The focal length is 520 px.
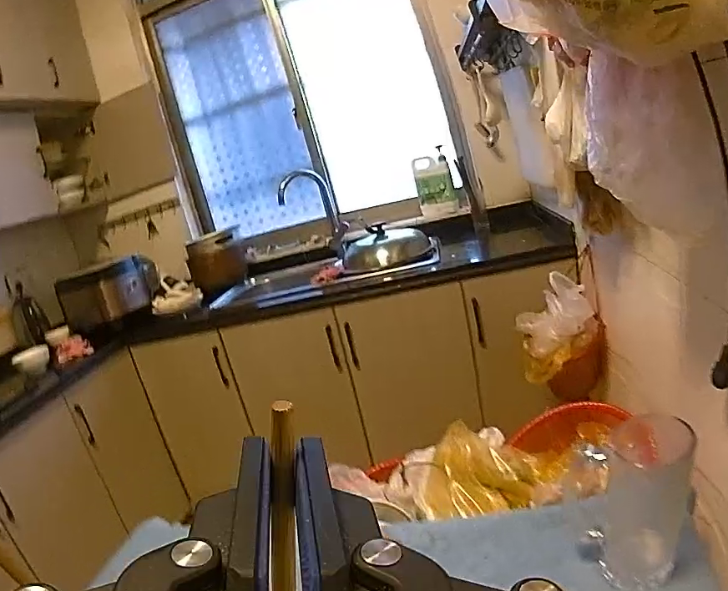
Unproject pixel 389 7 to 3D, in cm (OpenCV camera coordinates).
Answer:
(14.3, -113.1, 180.6)

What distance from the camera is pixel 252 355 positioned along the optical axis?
153.1 centimetres

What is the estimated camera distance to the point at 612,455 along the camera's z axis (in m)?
0.386

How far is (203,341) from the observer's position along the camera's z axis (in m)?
1.541

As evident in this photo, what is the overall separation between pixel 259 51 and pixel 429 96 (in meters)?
0.723

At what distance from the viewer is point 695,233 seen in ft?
1.647

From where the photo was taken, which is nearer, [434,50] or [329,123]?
[434,50]

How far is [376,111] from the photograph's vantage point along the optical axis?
1928 mm

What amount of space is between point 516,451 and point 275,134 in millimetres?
1617

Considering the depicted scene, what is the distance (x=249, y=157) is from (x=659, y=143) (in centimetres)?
180.9

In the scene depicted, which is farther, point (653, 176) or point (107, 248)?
point (107, 248)

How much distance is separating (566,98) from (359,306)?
33.15 inches

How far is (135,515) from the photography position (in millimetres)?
1429

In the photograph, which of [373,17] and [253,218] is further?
[253,218]

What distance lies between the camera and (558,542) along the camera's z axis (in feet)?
1.548

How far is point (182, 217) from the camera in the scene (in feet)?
6.596

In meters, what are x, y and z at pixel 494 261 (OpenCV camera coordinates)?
(0.357, -0.092, 1.367)
